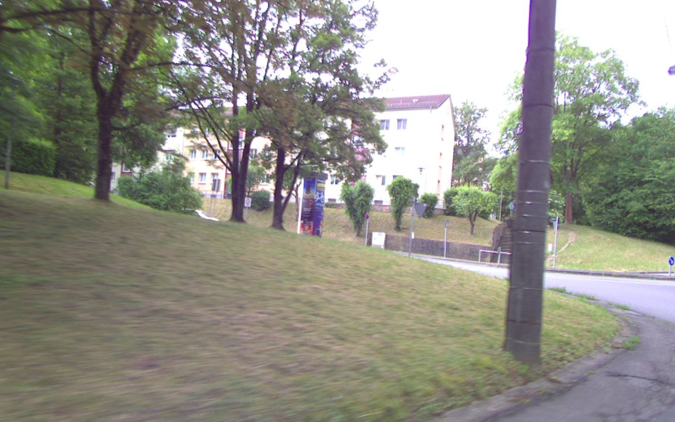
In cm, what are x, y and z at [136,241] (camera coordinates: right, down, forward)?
(-330, 49, 811)

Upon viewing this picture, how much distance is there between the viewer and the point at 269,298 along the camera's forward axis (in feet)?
19.4

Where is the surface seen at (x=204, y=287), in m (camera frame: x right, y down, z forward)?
(-1.57, 0.86, 5.85)

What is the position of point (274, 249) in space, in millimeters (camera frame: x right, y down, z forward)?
(-1331, 792, 10702)

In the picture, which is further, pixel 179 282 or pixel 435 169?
pixel 435 169

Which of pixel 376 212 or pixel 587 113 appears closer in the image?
pixel 376 212

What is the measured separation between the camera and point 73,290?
4.92 meters

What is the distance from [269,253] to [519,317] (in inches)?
209

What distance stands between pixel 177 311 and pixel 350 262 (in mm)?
6466

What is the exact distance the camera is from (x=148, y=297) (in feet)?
16.9

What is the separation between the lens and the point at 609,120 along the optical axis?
2512 inches

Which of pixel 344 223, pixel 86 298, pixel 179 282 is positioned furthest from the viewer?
pixel 344 223

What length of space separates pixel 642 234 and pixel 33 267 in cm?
5964

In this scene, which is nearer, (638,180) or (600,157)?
(638,180)

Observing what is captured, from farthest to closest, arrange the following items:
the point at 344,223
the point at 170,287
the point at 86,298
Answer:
the point at 344,223 → the point at 170,287 → the point at 86,298

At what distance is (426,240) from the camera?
43.6 m

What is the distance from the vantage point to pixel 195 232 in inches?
446

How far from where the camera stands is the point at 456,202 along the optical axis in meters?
44.3

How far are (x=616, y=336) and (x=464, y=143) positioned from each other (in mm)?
69608

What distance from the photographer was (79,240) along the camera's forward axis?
24.2 ft

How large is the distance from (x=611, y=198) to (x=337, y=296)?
185ft

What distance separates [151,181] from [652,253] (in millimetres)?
41847

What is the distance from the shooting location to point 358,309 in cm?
624
